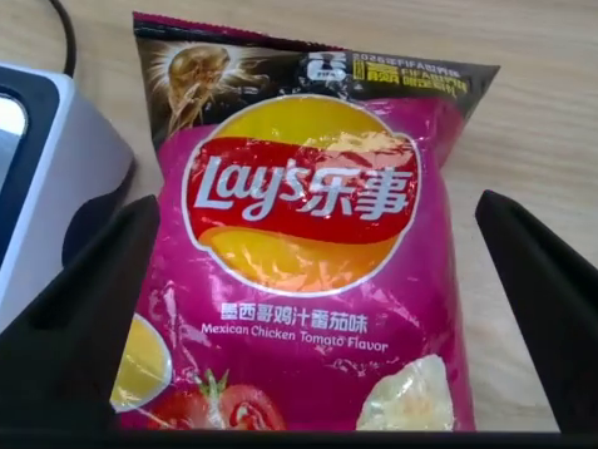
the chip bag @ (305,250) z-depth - 150 millimetres
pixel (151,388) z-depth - 152 millimetres
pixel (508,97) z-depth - 265 millimetres
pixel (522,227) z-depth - 104 millimetres
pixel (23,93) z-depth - 172 millimetres
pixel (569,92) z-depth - 268 millimetres
